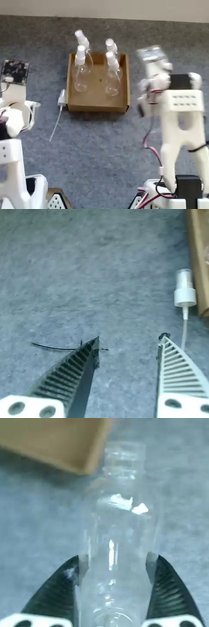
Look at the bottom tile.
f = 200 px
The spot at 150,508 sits 21.0 cm from the camera.
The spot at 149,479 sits 20.5 cm from the camera.
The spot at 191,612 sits 7.7 cm from the camera.
